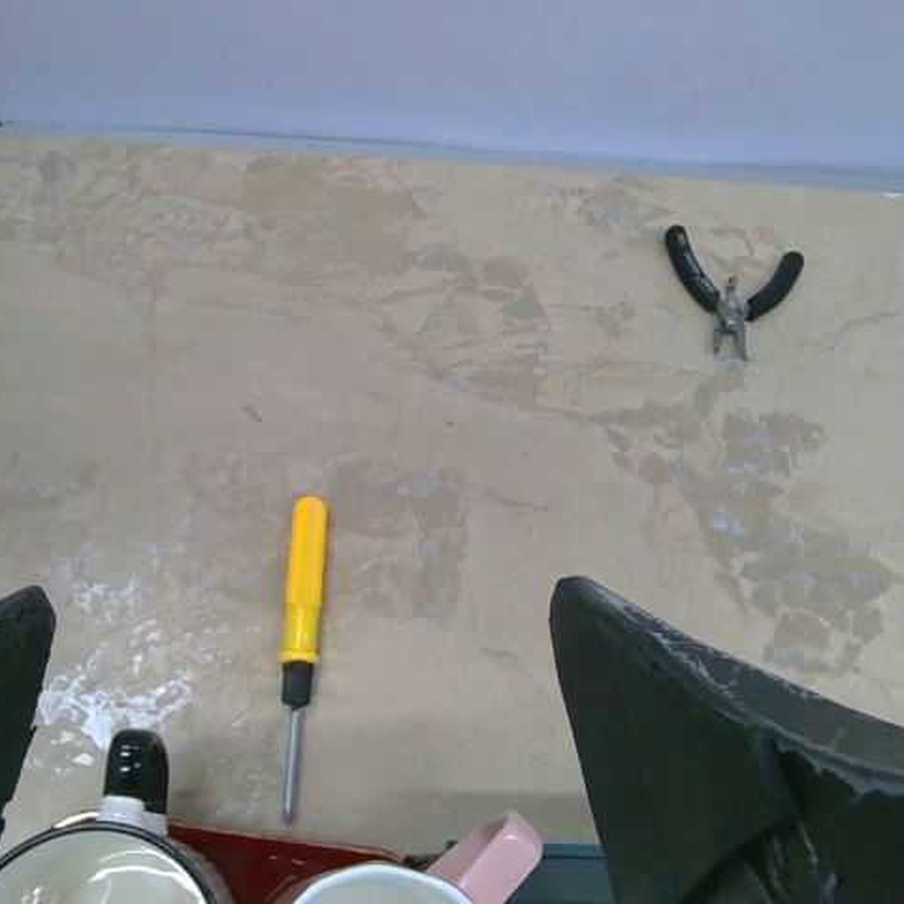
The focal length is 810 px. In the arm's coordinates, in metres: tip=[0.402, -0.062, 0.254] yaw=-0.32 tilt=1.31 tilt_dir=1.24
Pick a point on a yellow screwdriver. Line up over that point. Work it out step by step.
Yellow screwdriver: pixel (306, 547)
Where the gripper would land: (290, 759)
Error right in the picture ≈ 0.004 m
Error up in the picture ≈ 0.094 m
Picture right, in the arm's axes = (cos(yaw), sin(yaw)) = (cos(-0.32), sin(-0.32)) = (0.949, -0.315)
Picture up, in the arm's axes = (-sin(yaw), cos(yaw)) = (0.315, 0.949)
Move = error right × picture right + error up × picture up = 0.004 × (0.949, -0.315) + 0.094 × (0.315, 0.949) = (0.033, 0.088) m
New position = tip + move = (0.402, -0.062) + (0.033, 0.088) = (0.435, 0.026) m
Distance to move = √(0.033² + 0.088²) = 0.094 m
Lined up before moving (within 0.02 m)? 0.094 ≥ 0.02, so no
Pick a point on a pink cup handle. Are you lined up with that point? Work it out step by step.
Pink cup handle: pixel (488, 861)
Where the gripper would land: (290, 759)
Error right in the picture ≈ 0.063 m
Error up in the picture ≈ -0.041 m
Picture right, in the arm's axes = (cos(yaw), sin(yaw)) = (cos(-0.32), sin(-0.32)) = (0.949, -0.315)
Picture up, in the arm's axes = (-sin(yaw), cos(yaw)) = (0.315, 0.949)
Move = error right × picture right + error up × picture up = 0.063 × (0.949, -0.315) + (-0.041) × (0.315, 0.949) = (0.047, -0.059) m
New position = tip + move = (0.402, -0.062) + (0.047, -0.059) = (0.449, -0.121) m
Distance to move = √(0.047² + (-0.059)²) = 0.075 m
Lined up (within 0.02 m)? 0.075 ≥ 0.02, so no
